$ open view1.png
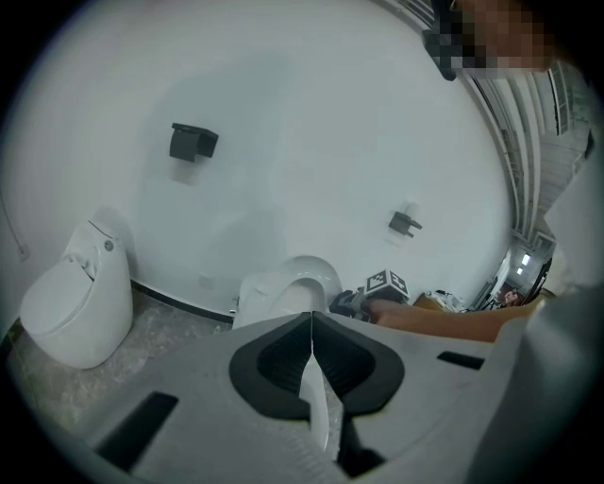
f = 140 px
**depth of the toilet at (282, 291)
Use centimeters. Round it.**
44 cm

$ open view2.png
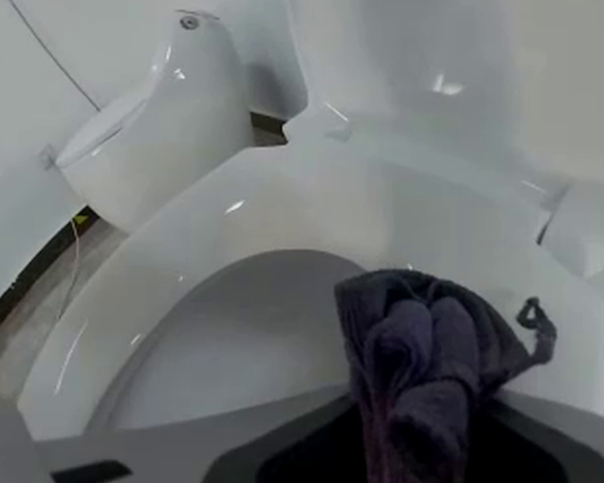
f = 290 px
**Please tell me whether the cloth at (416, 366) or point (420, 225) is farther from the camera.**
Point (420, 225)

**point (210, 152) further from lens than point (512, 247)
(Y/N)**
Y

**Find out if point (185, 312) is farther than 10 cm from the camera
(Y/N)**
Y

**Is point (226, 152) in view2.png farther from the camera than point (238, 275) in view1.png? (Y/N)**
Y

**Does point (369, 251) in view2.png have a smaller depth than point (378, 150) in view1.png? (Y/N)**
Y

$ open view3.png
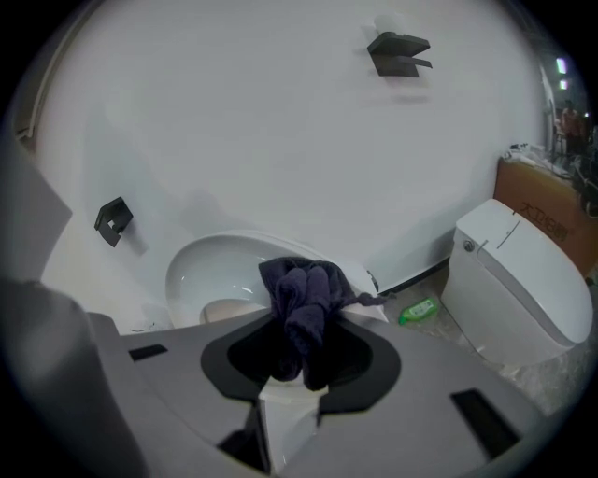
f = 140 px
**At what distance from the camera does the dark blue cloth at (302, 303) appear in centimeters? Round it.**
9 cm

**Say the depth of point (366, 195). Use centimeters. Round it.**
42 cm

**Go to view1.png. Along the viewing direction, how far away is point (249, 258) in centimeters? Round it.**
71 cm

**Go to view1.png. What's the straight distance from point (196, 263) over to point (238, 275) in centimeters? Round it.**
25 cm

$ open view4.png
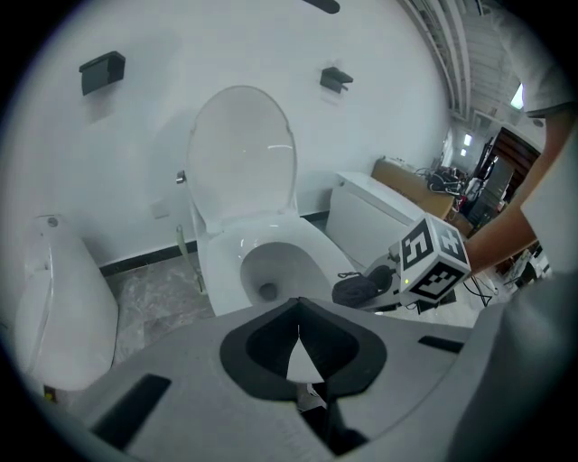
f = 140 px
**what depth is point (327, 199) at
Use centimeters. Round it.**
117 cm

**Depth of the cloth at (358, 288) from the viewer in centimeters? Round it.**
22 cm

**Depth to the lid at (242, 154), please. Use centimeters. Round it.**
37 cm

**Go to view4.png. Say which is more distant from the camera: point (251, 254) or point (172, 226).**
Point (172, 226)

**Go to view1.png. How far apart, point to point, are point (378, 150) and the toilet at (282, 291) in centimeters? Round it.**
76 cm

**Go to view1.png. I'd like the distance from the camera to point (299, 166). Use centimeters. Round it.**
58 cm

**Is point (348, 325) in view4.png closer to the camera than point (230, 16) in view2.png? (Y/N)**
Y

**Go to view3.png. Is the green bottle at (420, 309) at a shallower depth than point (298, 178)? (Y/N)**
N

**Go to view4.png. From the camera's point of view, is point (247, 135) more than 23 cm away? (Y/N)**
Y

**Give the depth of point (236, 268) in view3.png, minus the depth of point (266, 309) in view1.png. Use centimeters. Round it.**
-26 cm

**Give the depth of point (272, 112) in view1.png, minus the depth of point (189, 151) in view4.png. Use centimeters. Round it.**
20 cm

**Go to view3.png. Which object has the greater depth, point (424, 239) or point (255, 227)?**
Point (424, 239)

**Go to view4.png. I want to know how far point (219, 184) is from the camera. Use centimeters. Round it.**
36 cm

